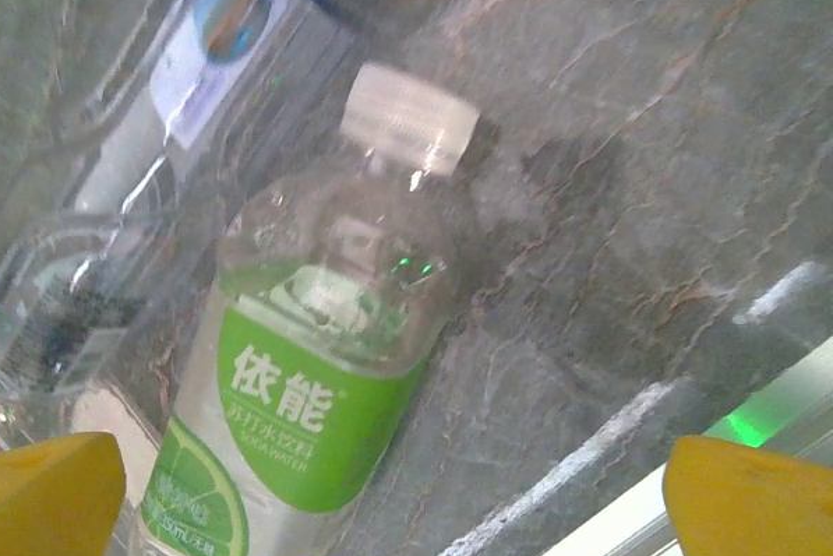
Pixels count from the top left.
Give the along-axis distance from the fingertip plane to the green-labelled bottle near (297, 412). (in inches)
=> 1.2 inches forward.
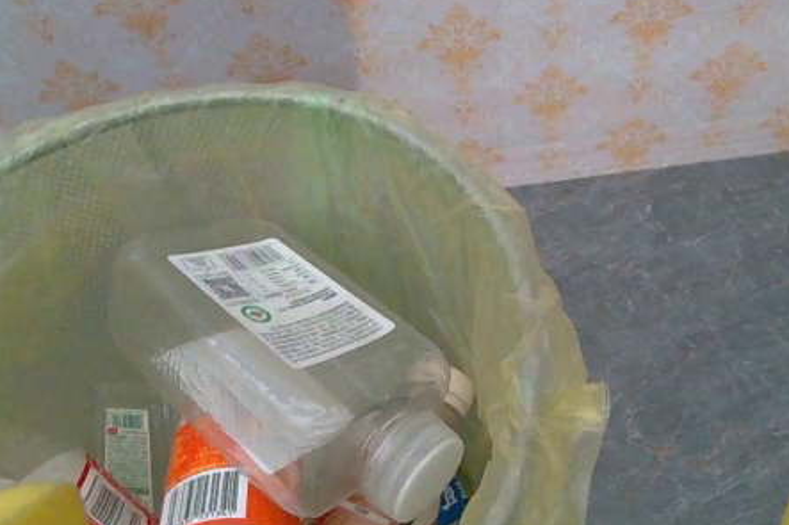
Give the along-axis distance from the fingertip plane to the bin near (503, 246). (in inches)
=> 5.6 inches forward.
